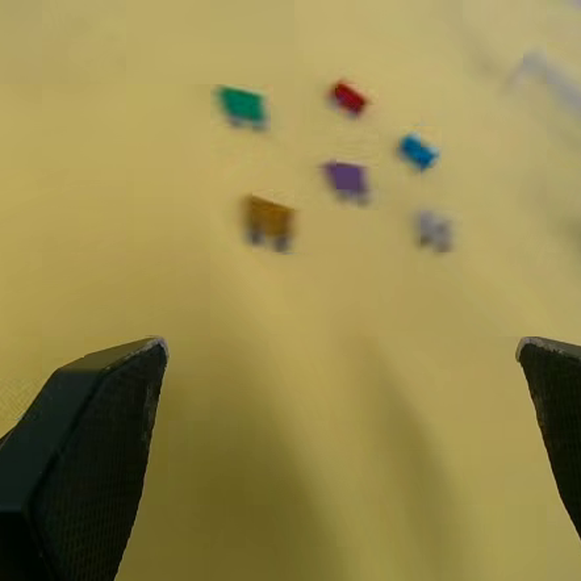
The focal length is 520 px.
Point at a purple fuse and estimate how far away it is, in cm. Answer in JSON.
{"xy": [348, 180], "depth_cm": 22.7}
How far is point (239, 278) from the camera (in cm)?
17.0
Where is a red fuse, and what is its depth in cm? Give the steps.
Pixel: (345, 95)
Edge pixels: (334, 89), (363, 107)
Size in the image = sqrt((363 - 334)^2 + (107 - 89)^2) = 34 px
Actual size ≈ 1.7 cm
Distance from the camera = focal length * actual size / size in the image = 520 * 1.7 / 34 = 26.0 cm
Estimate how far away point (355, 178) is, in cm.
23.0
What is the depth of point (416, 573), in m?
0.138
